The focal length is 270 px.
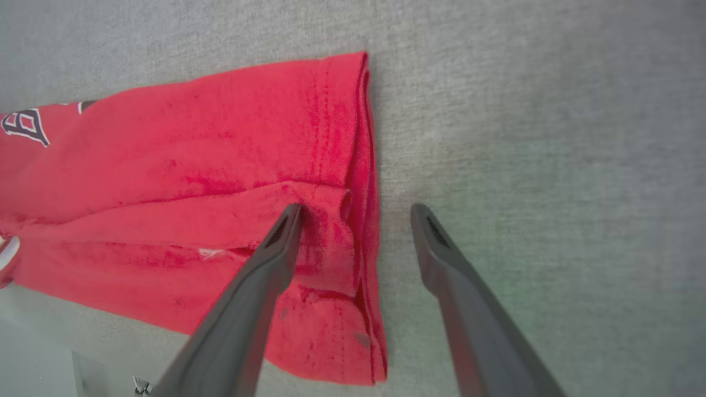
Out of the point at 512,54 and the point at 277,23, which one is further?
the point at 277,23

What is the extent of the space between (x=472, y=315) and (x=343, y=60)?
0.311 feet

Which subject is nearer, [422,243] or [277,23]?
[422,243]

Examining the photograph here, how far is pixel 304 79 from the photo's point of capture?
11.0 centimetres

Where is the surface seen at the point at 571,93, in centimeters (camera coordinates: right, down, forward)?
(7.2, -3.4, 8.6)

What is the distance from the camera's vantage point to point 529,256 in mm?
96

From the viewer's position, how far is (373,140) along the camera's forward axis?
4.20 inches

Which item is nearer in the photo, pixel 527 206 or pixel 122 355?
pixel 527 206

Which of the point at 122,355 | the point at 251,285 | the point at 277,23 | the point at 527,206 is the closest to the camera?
the point at 251,285

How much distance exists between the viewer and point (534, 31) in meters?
0.09

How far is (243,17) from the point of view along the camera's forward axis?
0.12 m

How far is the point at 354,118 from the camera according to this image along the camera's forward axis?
0.343 ft

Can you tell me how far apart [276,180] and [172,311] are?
11.6 cm

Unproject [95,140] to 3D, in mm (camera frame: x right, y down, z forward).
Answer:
(-154, -33, 157)

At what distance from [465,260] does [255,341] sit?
6.0 centimetres

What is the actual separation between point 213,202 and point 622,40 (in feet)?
0.55

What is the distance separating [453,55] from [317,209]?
7.6 cm

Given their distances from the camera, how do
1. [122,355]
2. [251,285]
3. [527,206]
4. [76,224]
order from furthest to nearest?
[122,355] → [76,224] → [527,206] → [251,285]

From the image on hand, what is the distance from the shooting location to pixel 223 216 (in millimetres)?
127

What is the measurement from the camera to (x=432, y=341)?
0.11m

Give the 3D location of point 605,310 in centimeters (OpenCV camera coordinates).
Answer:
(8.9, 4.0, 9.1)

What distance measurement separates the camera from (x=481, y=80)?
9.4 cm

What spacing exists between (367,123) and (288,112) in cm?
3.6
